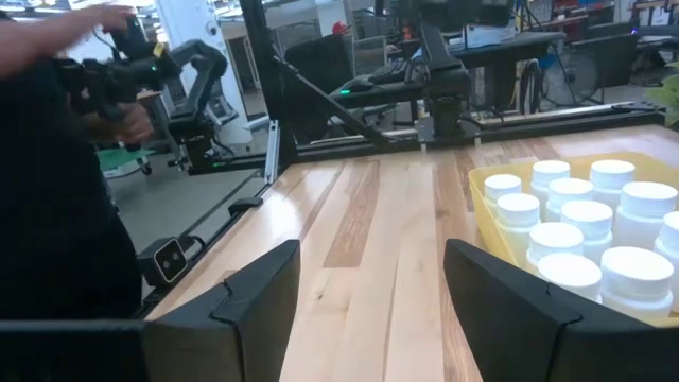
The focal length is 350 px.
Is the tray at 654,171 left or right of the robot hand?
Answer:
Confirmed: right.
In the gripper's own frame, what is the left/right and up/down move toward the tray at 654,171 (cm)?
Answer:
It's 31.8 centimeters right and 4.9 centimeters down in the gripper's frame.
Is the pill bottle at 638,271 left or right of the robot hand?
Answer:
Confirmed: right.
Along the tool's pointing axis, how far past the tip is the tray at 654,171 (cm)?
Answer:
Around 24.9 centimeters to go.
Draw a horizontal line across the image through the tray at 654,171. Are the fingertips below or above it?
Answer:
In the image, the fingertips are below the tray at 654,171.
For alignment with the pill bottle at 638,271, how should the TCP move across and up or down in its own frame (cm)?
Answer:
Move 17.5 centimeters right and 6.5 centimeters down.
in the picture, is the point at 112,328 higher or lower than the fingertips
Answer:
The point at 112,328 is lower in the picture.
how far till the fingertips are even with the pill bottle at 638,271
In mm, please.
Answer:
88 millimeters from the fingertips.
